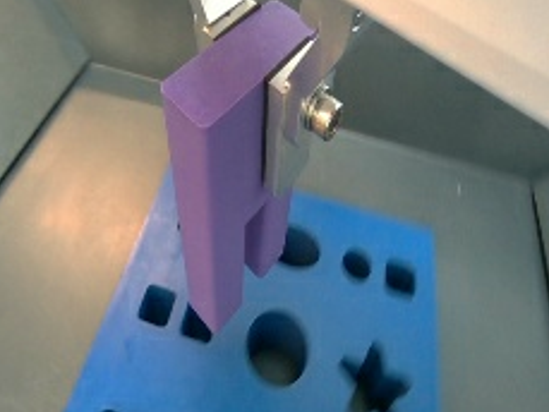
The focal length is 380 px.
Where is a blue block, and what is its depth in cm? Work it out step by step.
Pixel: (315, 408)
Edges: (89, 353), (437, 353)
Apparent span = 437 - 89 = 348 px
Physical span ≈ 23.8 cm
Distance = focal length · physical span / apparent span = 380 · 23.8 / 348 = 26.0 cm
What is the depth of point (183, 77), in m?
0.116
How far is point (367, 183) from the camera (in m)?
0.399
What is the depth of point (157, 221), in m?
0.308
